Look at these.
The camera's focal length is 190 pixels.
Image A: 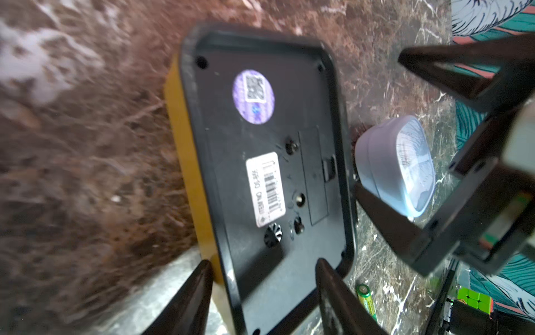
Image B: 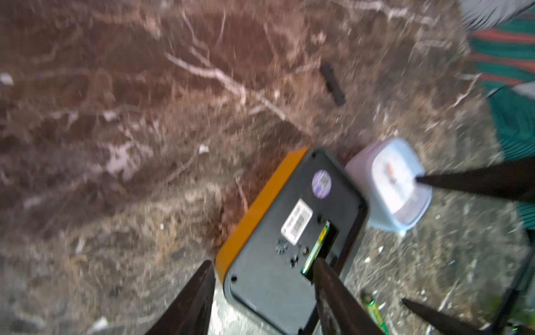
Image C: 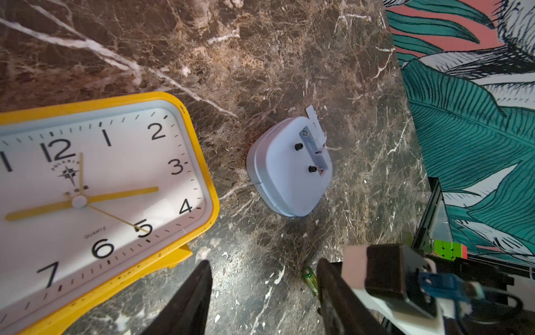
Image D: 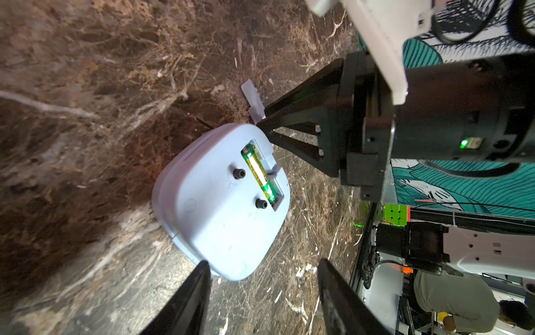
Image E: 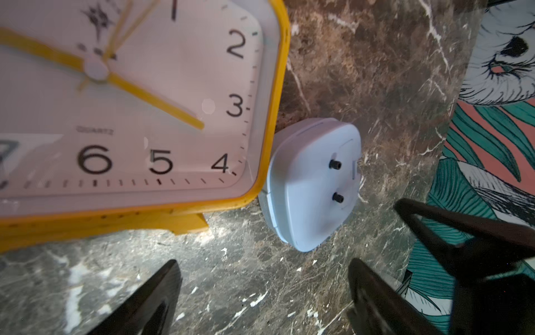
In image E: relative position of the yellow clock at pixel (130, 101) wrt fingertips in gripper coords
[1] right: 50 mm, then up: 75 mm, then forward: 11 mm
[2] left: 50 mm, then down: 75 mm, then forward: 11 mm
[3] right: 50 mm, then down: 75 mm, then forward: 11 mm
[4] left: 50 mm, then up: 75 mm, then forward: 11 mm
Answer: 4
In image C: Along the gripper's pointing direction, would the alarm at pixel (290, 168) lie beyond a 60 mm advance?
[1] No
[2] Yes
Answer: 2
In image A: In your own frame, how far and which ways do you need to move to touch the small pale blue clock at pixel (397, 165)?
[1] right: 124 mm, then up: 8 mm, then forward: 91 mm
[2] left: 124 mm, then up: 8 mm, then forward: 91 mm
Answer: 1
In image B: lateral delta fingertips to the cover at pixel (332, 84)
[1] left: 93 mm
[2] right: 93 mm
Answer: 2
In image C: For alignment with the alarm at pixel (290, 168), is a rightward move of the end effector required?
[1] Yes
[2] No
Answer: 1
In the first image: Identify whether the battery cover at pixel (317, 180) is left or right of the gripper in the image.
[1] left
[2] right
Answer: 2
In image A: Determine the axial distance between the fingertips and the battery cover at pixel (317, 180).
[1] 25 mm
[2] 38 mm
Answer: 2
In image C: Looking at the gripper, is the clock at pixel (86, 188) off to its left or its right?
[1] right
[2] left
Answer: 2
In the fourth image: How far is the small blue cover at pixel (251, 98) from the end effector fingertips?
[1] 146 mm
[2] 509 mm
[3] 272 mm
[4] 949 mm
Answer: 1
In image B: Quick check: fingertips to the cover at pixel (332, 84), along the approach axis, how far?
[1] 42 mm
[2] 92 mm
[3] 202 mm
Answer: 3
